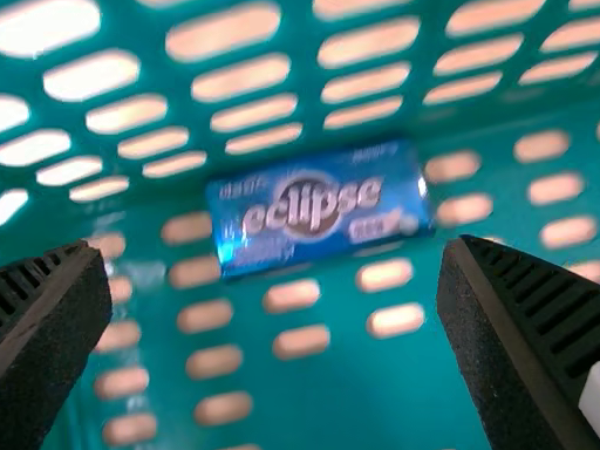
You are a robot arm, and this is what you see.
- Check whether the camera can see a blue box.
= yes
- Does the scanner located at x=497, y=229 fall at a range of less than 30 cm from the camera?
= not in the image
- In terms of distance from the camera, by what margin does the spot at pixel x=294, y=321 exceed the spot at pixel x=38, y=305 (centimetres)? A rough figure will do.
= 9
